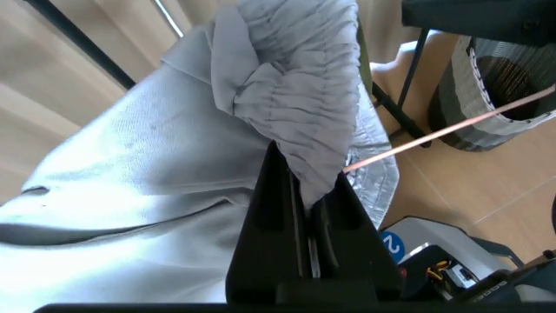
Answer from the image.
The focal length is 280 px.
closer one? the point at (439,43) / the point at (501,96) The point at (501,96)
i need the depth for the point at (455,171)
I need it in centimeters. Roughly is fine. 114 centimetres
Camera distance of the point at (407,256)? I need it in centimeters. Roughly is fine. 86 centimetres
Say the depth of the point at (452,186). I need it in centimeters. Roughly is fine. 113 centimetres
